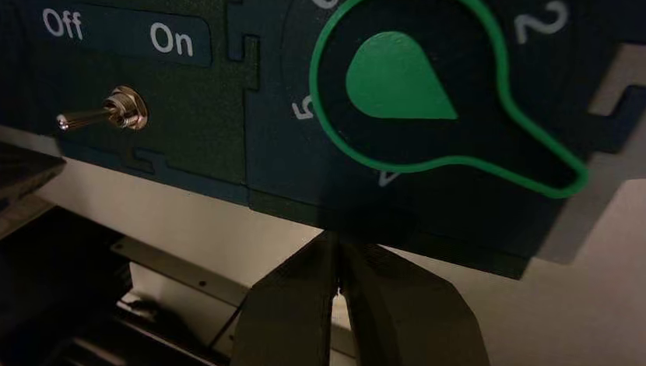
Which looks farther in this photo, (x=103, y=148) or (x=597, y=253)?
(x=597, y=253)

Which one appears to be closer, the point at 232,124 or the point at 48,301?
the point at 232,124

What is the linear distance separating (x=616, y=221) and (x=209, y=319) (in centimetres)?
46.5

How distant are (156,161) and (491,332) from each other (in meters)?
0.24

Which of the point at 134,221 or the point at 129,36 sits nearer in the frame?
the point at 129,36

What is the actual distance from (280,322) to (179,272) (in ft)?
1.47

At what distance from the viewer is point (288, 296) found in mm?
79

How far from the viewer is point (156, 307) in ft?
1.62

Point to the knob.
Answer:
[399, 80]

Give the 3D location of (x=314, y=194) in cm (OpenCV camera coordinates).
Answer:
(-0.3, 0.4, 12.1)

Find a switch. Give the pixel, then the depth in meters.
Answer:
(125,109), 0.123 meters

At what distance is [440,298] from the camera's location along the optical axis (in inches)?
3.02

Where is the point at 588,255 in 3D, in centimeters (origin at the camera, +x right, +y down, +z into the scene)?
(14.7, 4.0, 18.5)

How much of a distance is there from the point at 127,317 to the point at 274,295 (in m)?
0.38

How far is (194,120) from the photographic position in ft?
0.40

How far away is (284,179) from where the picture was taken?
0.12 metres

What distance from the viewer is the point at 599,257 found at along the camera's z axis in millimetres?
184

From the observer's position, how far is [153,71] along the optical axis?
0.383 ft

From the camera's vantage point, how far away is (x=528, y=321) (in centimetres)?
21.6
